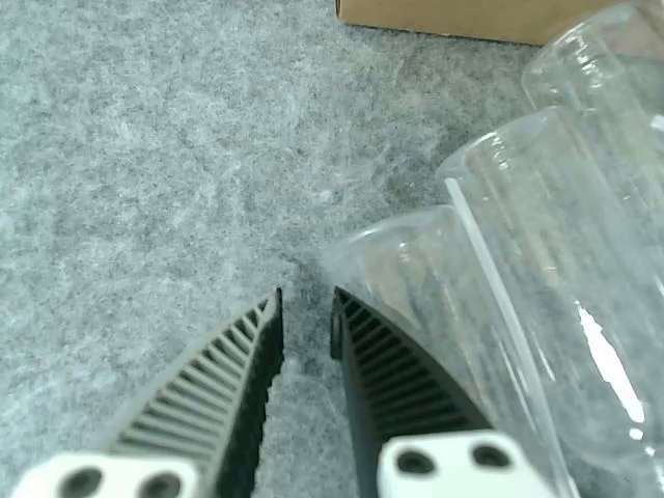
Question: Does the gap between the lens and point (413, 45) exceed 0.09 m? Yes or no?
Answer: yes

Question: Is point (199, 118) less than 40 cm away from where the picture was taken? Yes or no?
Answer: yes

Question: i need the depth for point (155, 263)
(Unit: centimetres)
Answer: 17.1

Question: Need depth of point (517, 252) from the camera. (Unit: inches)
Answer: 6.6

